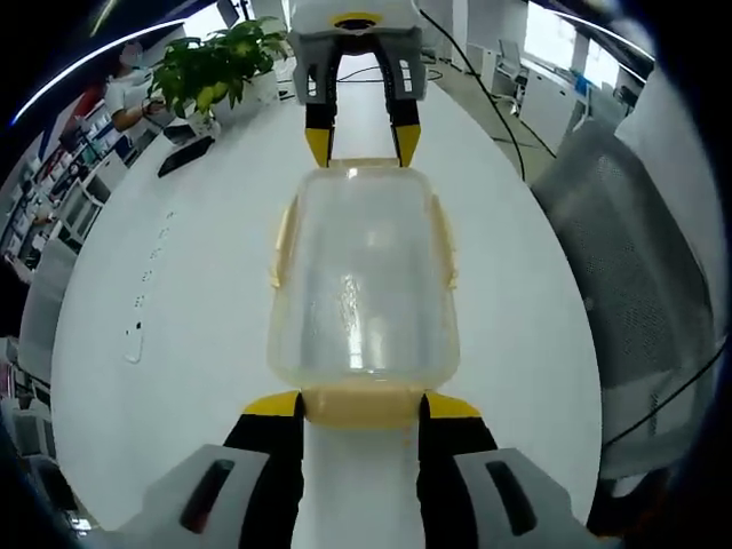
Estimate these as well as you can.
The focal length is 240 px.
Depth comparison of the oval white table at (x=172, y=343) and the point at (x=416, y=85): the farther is the oval white table at (x=172, y=343).
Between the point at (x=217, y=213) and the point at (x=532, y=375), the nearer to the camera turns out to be the point at (x=532, y=375).
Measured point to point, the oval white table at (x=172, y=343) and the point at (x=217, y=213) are 7.8 inches apart.
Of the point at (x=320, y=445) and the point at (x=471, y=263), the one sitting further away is the point at (x=471, y=263).
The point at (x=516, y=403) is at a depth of 6.7 inches.
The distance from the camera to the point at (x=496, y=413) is 6.6 inches.
